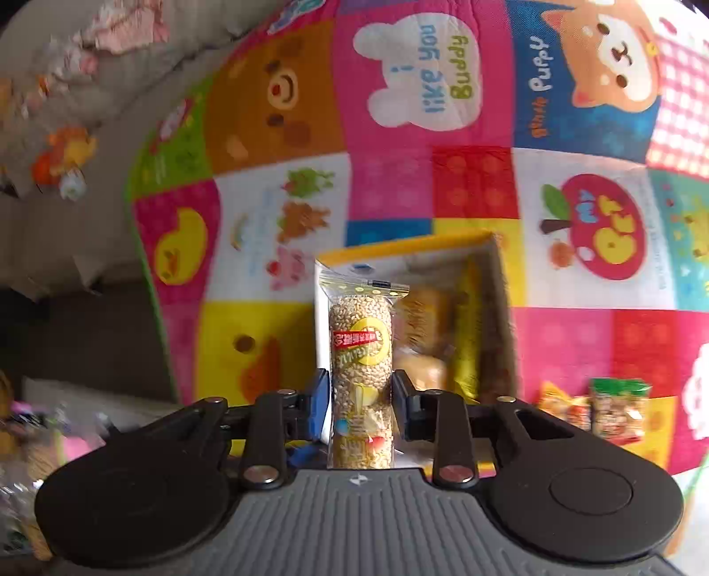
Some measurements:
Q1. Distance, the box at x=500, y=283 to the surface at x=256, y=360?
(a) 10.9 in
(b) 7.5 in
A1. a

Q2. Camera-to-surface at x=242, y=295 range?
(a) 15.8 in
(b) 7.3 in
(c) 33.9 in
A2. a

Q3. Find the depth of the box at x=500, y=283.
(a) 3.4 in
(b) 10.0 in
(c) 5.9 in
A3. b

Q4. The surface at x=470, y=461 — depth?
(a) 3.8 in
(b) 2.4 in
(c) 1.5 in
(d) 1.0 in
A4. b

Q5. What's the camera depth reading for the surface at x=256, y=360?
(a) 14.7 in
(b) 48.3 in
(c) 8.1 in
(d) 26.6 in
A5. a

